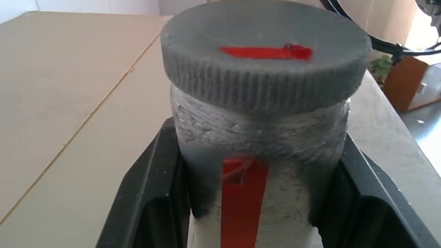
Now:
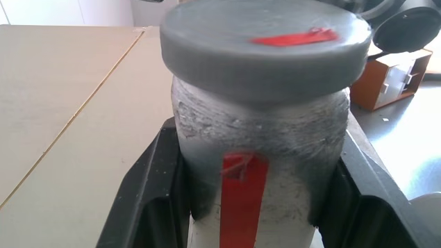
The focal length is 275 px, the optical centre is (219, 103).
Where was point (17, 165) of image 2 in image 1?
[37, 158]
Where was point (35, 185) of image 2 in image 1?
[53, 181]
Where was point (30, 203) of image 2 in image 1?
[48, 200]
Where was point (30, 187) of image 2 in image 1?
[48, 183]
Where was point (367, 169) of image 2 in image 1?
on the gripper
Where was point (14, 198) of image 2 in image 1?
[32, 194]
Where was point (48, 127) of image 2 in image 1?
[70, 118]
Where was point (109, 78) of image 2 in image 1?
[133, 69]
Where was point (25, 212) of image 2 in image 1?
[42, 210]
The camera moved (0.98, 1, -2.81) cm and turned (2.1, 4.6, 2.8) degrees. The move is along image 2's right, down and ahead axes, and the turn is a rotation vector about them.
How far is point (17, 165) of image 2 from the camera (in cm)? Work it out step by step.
Match in image 1: (37, 158)
Lens distortion: small
With the camera's turn undone = (37, 158) rotated by (-2.1, -4.6, -2.8) degrees = (5, 182)
Shift in y = 182 - 165 = 17 px
Pixels from centre = 182 - 103 = 79 px
Depth = (focal length * move down - pixels from centre * move ahead) / shift = (275 * 1 - 79 * (-2.81)) / 17 = (275 - (-221.99)) / 17 = 496.99 / 17 = 29.2 cm
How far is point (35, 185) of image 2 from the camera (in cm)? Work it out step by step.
Match in image 1: (53, 181)
Lens distortion: small
With the camera's turn undone = (53, 181) rotated by (-2.1, -4.6, -2.8) degrees = (24, 206)
Shift in y = 206 - 185 = 21 px
Pixels from centre = 206 - 103 = 103 px
Depth = (focal length * move down - pixels from centre * move ahead) / shift = (275 * 1 - 103 * (-2.81)) / 21 = (275 - (-289.43)) / 21 = 564.43 / 21 = 26.9 cm
